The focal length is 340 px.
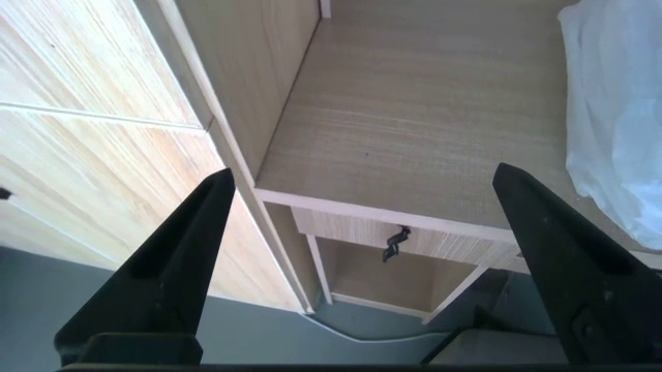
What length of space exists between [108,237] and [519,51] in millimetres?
749

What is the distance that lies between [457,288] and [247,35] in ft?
1.86

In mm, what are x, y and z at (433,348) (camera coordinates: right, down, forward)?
(288, 438, 933)

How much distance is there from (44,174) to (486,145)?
1.792ft

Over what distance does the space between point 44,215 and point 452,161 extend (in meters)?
0.66

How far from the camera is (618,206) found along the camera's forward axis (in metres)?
0.32

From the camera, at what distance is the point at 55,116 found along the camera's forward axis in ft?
1.00

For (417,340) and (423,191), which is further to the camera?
(417,340)

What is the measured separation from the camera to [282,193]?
0.38 meters

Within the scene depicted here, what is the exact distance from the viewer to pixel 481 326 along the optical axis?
95.5cm

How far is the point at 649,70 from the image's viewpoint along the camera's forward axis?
0.30 meters

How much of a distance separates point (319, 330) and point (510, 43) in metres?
0.84

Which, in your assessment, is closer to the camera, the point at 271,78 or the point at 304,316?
the point at 271,78

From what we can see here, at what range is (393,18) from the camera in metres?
0.52

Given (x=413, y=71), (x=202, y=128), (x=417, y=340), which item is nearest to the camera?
(x=202, y=128)

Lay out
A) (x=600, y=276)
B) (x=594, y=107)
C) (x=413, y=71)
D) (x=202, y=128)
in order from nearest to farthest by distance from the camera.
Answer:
1. (x=600, y=276)
2. (x=202, y=128)
3. (x=594, y=107)
4. (x=413, y=71)

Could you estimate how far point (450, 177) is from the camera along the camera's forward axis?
37.9 centimetres

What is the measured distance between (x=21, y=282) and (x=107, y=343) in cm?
141.8

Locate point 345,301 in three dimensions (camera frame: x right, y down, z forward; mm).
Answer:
(47, 322, 987)

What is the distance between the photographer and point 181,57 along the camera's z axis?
0.778 feet

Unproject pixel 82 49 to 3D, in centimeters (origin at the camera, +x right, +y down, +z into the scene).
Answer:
(-16.9, -9.7, 22.9)

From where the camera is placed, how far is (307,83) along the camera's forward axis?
18.38 inches

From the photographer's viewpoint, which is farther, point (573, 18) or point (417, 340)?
point (417, 340)
